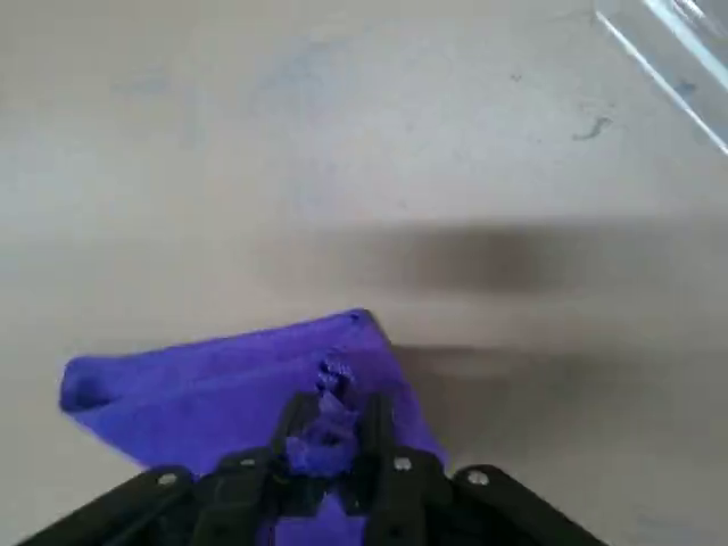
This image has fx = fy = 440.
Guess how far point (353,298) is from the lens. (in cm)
20.8 cm.

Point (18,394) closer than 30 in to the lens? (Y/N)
Y.

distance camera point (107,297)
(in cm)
24.4 cm.

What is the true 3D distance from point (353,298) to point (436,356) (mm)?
47 mm.

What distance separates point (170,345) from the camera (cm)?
23.9 cm.

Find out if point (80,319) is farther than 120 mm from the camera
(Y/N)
Y.

